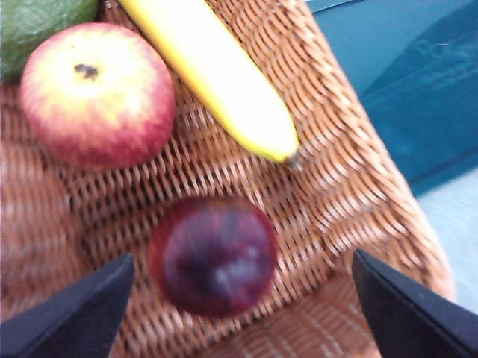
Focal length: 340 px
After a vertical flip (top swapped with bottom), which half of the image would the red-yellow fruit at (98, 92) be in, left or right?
Left
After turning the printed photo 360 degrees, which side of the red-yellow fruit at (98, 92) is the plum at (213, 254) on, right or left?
Right
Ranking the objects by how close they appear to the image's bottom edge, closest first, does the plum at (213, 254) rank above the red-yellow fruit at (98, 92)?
Yes
